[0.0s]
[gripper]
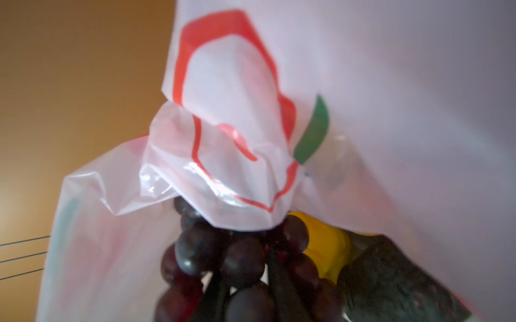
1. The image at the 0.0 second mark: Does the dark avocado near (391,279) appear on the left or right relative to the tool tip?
right
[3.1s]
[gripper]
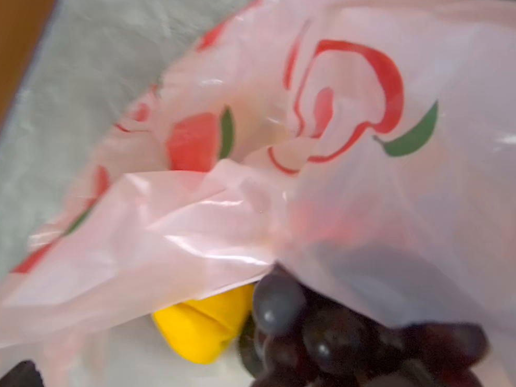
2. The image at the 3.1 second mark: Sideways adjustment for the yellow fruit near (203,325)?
left: 0.4 inches
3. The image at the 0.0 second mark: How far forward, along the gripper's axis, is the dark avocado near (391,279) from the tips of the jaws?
0.4 inches
